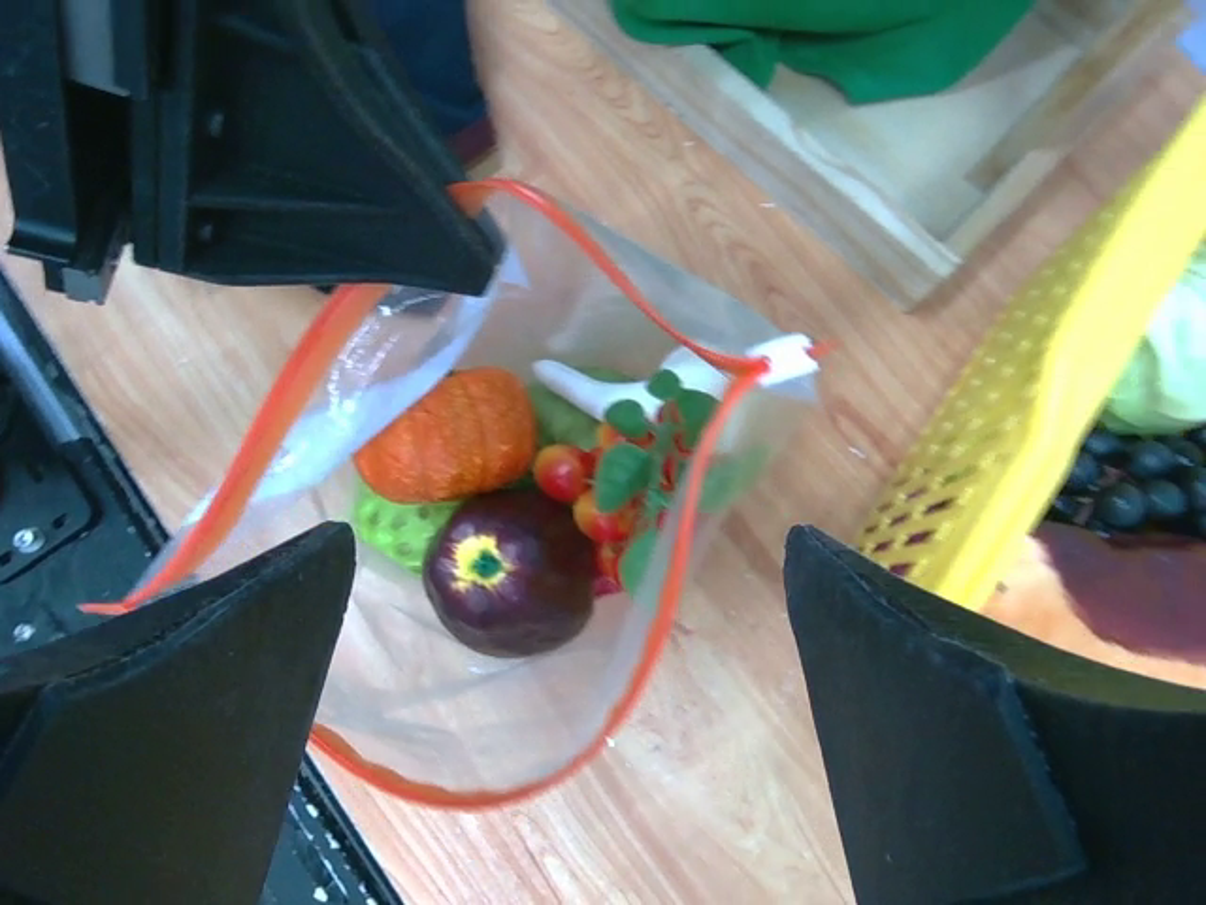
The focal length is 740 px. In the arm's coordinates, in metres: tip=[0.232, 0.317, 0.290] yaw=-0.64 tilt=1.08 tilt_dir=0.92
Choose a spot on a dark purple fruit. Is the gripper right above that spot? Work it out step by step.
Dark purple fruit: at (509, 566)
Where the gripper would land: (571, 574)
Gap right in the picture ≈ -0.023 m
Gap up in the picture ≈ 0.003 m
Picture right, in the arm's axes = (cos(yaw), sin(yaw)) = (cos(-0.64), sin(-0.64)) = (0.802, -0.597)
Picture up, in the arm's axes = (-sin(yaw), cos(yaw)) = (0.597, 0.802)
Move = gap right × picture right + gap up × picture up = -0.023 × (0.802, -0.597) + 0.003 × (0.597, 0.802) = (-0.017, 0.016) m
Target = tip + move = (0.232, 0.317) + (-0.017, 0.016) = (0.215, 0.333) m
Distance to move = √((-0.017)² + 0.016²) = 0.023 m
Lined up (within 0.02 m)? 0.023 ≥ 0.02, so no
